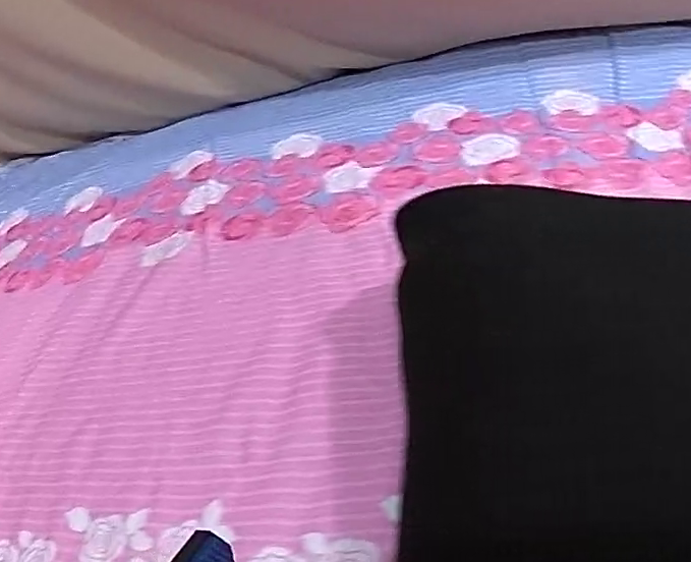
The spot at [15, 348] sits 36.7 cm from the camera.
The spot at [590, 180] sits 33.6 cm from the camera.
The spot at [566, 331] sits 21.9 cm from the camera.
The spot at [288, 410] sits 26.4 cm from the camera.
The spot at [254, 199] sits 41.5 cm from the camera.
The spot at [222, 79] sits 52.0 cm from the camera.
